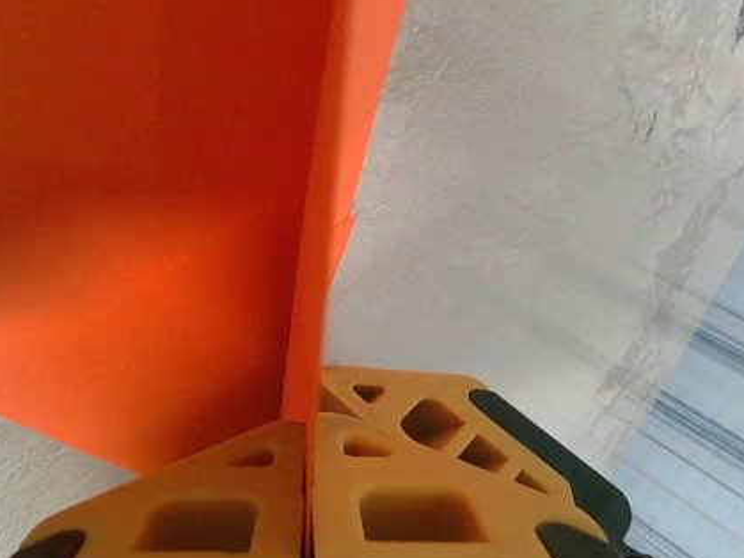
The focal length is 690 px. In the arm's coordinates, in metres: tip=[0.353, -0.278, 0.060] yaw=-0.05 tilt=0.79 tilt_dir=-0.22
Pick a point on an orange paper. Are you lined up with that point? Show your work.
Orange paper: pixel (98, 4)
Spot straight below the gripper: (154, 317)
Error right in the image ≈ -0.001 m
Error up in the image ≈ 0.052 m
Image right, in the arm's axes = (cos(yaw), sin(yaw)) = (cos(-0.05), sin(-0.05)) = (0.999, -0.050)
Image up, in the arm's axes = (-sin(yaw), cos(yaw)) = (0.050, 0.999)
Move = error right × image right + error up × image up = -0.001 × (0.999, -0.050) + 0.052 × (0.050, 0.999) = (0.002, 0.052) m
Goal = tip + move = (0.353, -0.278) + (0.002, 0.052) = (0.355, -0.226) m
Length of the move = √(0.002² + 0.052²) = 0.052 m
Lined up (within 0.02 m)? 0.052 ≥ 0.02, so no
